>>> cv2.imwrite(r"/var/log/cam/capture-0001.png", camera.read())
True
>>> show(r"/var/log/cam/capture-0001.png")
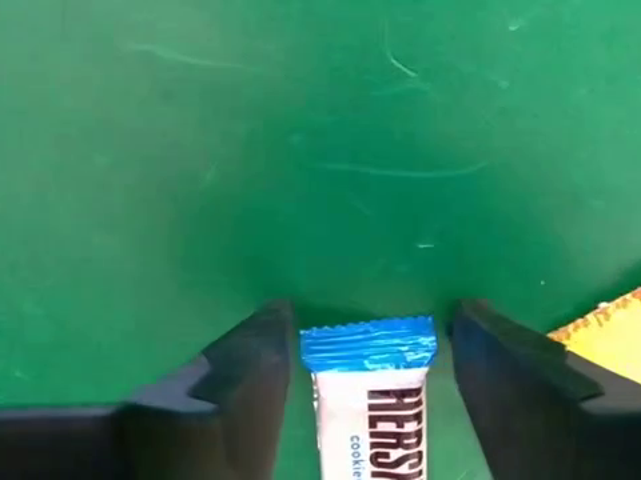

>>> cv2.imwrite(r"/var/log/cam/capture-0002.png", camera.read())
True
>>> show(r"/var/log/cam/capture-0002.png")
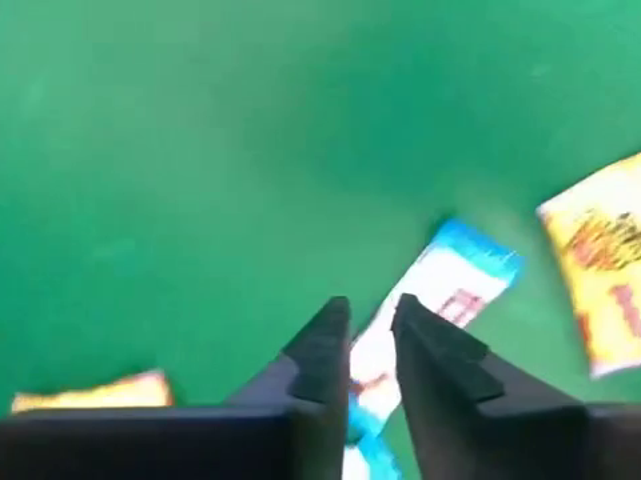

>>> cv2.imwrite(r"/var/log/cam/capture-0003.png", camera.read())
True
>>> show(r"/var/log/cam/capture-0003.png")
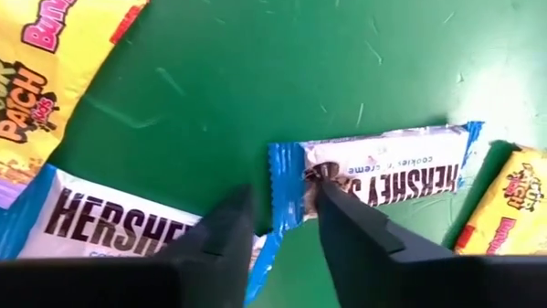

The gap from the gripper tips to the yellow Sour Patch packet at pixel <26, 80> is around 8.3 centimeters.
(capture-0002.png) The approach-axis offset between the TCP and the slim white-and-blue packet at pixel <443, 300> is 3.8 centimeters.
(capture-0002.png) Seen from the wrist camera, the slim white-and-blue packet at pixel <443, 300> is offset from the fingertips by 2.7 centimeters right.
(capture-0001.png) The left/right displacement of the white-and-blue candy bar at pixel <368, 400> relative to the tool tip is 0.3 centimeters left.
